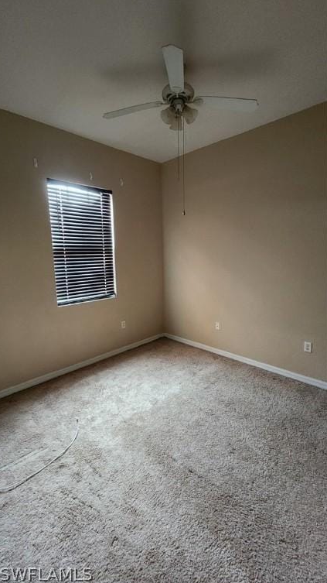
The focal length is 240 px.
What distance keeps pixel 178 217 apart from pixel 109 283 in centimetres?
139

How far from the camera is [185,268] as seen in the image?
358 centimetres

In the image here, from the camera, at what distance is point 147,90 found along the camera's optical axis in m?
1.99

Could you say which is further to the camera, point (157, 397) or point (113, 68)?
point (157, 397)

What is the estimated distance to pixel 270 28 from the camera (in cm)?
147

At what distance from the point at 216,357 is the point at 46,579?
2.52m

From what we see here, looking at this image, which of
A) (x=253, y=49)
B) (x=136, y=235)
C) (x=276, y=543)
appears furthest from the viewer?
(x=136, y=235)

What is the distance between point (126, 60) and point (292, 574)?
300 cm

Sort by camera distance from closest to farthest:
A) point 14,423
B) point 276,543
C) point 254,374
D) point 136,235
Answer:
1. point 276,543
2. point 14,423
3. point 254,374
4. point 136,235

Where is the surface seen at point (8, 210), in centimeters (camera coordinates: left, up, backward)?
(148, 77, -232)

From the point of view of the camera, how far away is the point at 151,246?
3710 mm

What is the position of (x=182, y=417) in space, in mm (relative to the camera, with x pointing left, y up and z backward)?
(-157, -1073, -2088)

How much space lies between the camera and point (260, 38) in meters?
1.54

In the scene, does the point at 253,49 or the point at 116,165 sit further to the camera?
the point at 116,165

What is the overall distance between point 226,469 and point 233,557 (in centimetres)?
47

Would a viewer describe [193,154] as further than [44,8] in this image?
Yes

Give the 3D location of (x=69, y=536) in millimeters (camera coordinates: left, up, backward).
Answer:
(464, -1210, -1216)

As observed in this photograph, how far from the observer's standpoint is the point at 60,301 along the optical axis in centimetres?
280

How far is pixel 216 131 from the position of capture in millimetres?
2705

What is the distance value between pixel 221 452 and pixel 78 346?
1979 millimetres

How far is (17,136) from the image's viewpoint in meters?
2.32

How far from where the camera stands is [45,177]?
2534mm

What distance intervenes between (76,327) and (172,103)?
2.43 m
